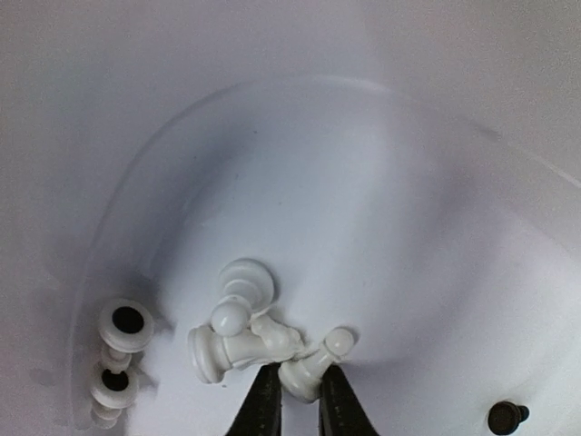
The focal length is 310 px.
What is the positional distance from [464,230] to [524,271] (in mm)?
32

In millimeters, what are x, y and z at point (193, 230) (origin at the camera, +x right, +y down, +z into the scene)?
(-27, 4, 79)

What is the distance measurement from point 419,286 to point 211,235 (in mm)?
61

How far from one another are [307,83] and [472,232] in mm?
63

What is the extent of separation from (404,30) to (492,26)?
0.090 ft

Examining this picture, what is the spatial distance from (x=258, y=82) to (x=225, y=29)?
0.72 inches

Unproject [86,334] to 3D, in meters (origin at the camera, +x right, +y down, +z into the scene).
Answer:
(-0.067, 0.038, 0.078)

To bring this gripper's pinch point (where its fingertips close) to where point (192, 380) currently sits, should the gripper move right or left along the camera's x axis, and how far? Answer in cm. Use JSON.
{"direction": "left", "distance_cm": 3.7}

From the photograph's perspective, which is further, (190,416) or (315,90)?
(190,416)

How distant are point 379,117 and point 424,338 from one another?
0.069 meters

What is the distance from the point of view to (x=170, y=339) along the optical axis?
8.9cm

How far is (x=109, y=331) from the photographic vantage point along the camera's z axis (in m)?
0.077

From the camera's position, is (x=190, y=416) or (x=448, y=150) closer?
(x=448, y=150)

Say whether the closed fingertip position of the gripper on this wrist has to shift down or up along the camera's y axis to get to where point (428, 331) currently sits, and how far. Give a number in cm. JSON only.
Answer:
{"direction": "up", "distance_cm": 1.8}

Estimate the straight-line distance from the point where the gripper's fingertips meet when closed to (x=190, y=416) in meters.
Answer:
0.050

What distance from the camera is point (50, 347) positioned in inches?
2.61

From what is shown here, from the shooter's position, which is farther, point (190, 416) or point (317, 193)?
point (190, 416)

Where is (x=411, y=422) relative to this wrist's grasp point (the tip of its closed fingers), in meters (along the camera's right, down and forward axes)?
(0.045, 0.029, 0.007)

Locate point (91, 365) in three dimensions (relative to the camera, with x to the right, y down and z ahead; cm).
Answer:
(-7.0, 5.1, 8.1)

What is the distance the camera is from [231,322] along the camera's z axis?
7.9cm

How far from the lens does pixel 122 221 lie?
0.072m

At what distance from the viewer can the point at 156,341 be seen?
90 millimetres

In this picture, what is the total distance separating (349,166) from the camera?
0.076 meters

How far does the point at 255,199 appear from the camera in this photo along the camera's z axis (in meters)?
0.078

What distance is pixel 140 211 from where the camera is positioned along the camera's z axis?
74 millimetres
